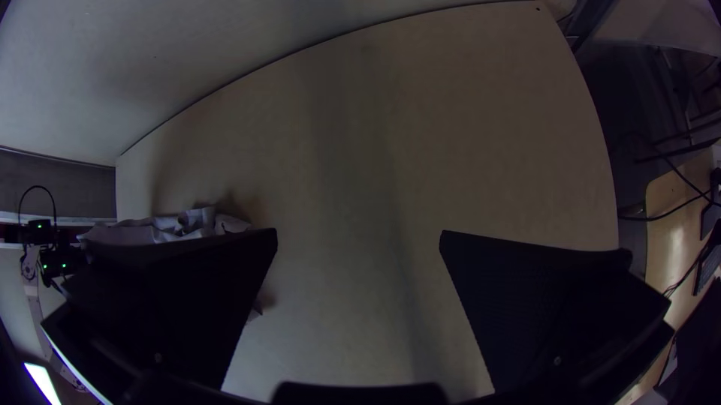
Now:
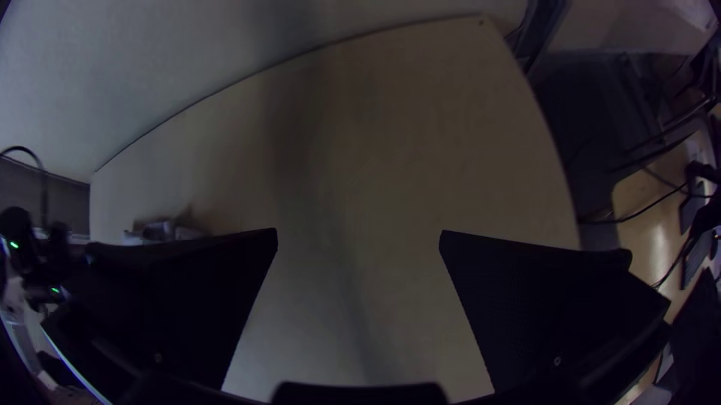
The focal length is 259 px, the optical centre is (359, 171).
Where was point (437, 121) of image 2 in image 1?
[499, 109]
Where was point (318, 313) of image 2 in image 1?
[372, 302]
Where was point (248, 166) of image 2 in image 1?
[297, 150]
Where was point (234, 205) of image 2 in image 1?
[282, 192]
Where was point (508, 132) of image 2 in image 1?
[565, 126]
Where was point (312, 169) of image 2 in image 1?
[370, 155]
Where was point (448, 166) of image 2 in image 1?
[510, 158]
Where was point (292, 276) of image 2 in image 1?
[347, 266]
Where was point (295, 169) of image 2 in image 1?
[351, 154]
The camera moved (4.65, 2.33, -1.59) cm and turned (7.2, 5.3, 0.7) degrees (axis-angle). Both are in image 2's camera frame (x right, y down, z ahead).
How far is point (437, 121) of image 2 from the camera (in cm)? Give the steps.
Same point in image 1: (499, 109)
Lens distortion: too large to triangulate
Depth by eye ≈ 32.2 cm
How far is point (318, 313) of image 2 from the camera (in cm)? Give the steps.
Same point in image 1: (372, 302)
Lens distortion: too large to triangulate
Depth by eye ≈ 29.9 cm
